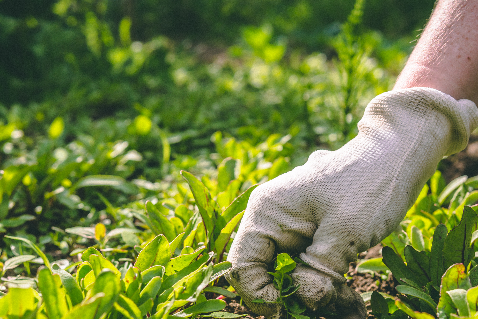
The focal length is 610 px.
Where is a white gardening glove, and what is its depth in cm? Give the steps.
Position in the image: (345, 202)
Edges: (244, 301), (450, 97)
Size in the image = √((450 − 244)² + (301 − 97)²) = 290 px
Actual size ≈ 17.5 cm
Distance = focal length × actual size ÷ size in the image = 610 × 17.5 ÷ 290 = 36.8 cm
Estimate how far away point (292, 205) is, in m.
0.364
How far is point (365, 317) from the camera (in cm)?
36.9
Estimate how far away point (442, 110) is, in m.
0.371
